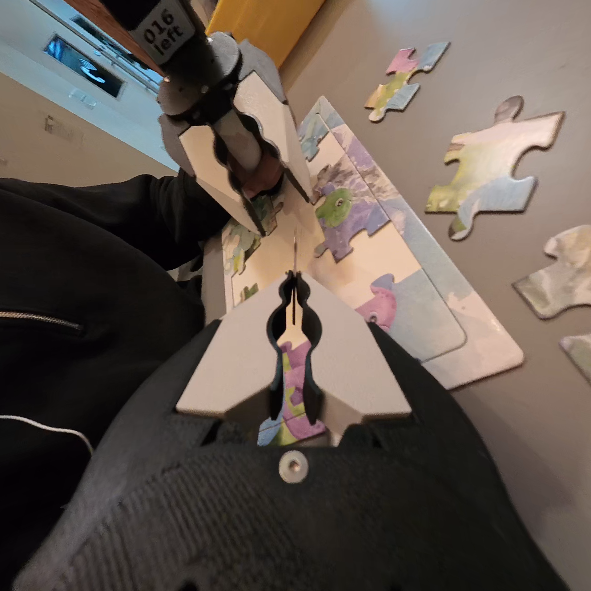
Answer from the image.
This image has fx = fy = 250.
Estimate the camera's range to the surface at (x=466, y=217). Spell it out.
One hundred twenty-nine millimetres
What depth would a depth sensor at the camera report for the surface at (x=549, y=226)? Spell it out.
One hundred four millimetres
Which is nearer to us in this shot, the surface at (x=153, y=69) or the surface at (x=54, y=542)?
The surface at (x=54, y=542)
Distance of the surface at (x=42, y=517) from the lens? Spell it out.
Two hundred nineteen millimetres
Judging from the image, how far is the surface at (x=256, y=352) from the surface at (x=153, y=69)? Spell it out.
Two thousand one hundred twenty-three millimetres
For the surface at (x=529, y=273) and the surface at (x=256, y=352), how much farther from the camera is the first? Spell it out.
Twenty-four millimetres
